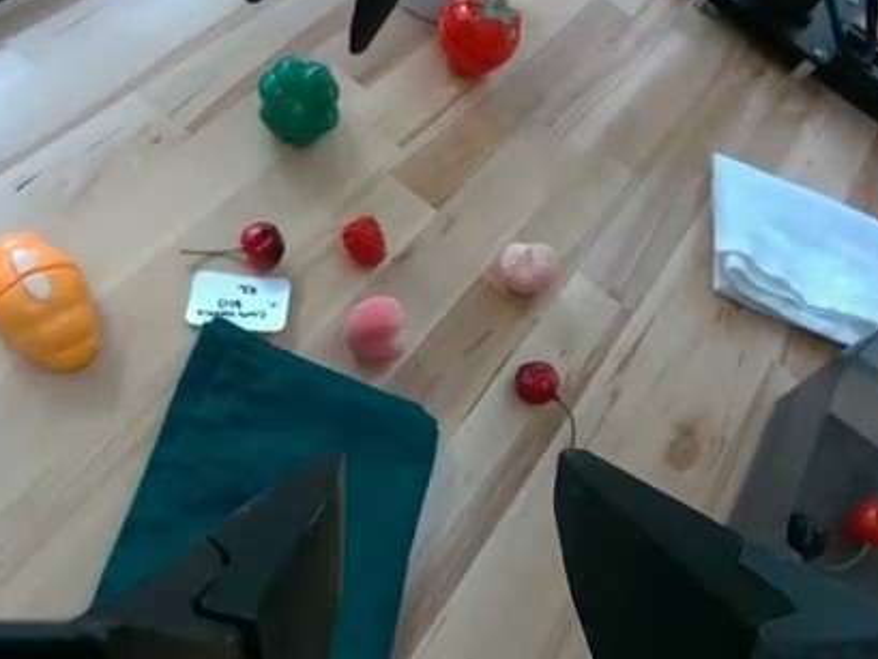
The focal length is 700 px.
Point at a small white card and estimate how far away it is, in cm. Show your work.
Position in the image: (239, 297)
Opposite edges: (189, 296), (287, 306)
Apparent size = sqrt((287 - 189)**2 + (306 - 296)**2) = 99 px
Physical size ~ 5.0 cm
Distance = focal length * physical size / apparent size = 700 * 5.0 / 99 = 35.4 cm
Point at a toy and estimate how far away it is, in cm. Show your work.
Position in the image: (39, 303)
Opposite edges: (24, 233), (53, 367)
Apparent size = sqrt((53 - 24)**2 + (367 - 233)**2) = 137 px
Physical size ~ 6.3 cm
Distance = focal length * physical size / apparent size = 700 * 6.3 / 137 = 32.2 cm
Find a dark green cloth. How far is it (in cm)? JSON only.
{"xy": [262, 413], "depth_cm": 32.5}
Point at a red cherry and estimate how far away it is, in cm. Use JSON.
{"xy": [874, 520], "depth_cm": 38.9}
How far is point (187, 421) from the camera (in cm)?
31.3
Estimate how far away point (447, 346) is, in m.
0.384
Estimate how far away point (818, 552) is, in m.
0.385
